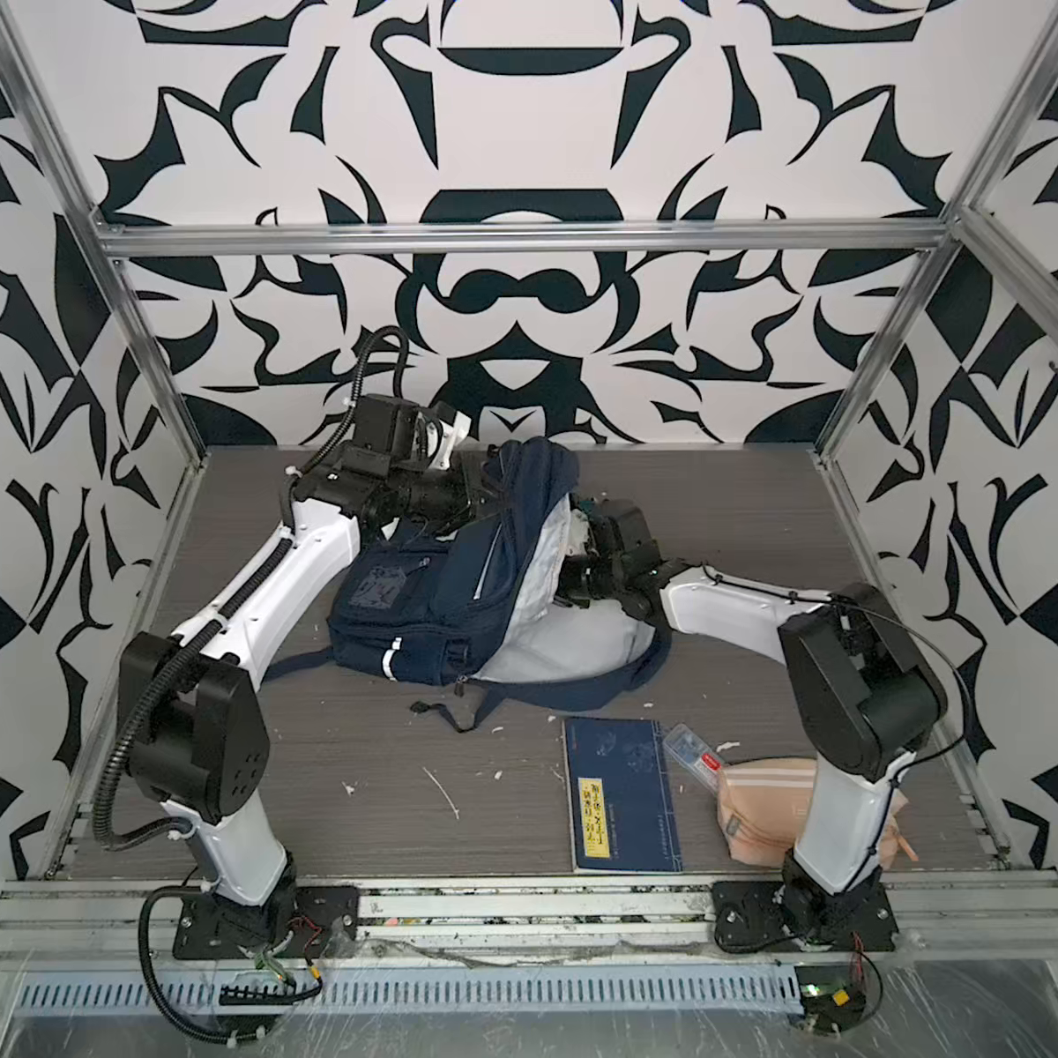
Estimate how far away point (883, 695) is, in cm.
52.0
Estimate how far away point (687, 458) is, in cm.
126.7
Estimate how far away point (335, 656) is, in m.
0.939
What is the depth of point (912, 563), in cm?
105.5
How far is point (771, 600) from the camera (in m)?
0.592
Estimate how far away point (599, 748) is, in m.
0.873
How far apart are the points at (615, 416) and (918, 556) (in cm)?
54.1
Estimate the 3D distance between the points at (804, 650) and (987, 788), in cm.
62.9
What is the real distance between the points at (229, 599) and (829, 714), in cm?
46.6
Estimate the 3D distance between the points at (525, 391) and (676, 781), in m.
0.673
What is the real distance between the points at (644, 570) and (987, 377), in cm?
56.8
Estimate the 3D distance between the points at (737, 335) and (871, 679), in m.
0.736
